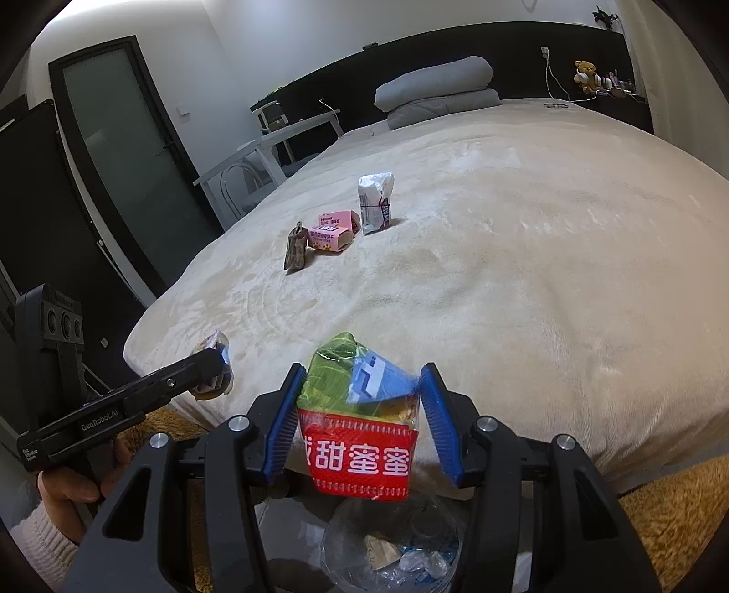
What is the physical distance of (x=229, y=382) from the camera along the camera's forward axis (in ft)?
0.554

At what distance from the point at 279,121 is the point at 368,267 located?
1.605 m

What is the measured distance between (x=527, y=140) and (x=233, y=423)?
70.3 cm

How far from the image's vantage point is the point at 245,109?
5.851ft

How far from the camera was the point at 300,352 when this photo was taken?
0.274m

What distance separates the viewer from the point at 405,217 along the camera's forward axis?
1.186ft

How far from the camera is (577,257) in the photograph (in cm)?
21.4

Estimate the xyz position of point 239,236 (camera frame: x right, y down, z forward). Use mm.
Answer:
(-285, -156, 601)

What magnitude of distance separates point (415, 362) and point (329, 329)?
0.333ft

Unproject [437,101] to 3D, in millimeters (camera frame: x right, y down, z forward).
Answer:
(400, -1059, 1150)

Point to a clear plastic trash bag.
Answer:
[392,548]

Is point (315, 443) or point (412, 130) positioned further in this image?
point (412, 130)

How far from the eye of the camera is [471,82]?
40.53 inches

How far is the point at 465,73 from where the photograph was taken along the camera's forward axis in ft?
3.297

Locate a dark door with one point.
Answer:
(128, 146)

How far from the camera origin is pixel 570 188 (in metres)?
0.296

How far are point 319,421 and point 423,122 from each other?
59.07 inches

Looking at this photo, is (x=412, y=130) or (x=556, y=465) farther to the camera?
(x=412, y=130)

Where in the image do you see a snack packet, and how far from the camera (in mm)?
(360, 438), 86 mm

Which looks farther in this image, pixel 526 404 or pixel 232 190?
pixel 232 190
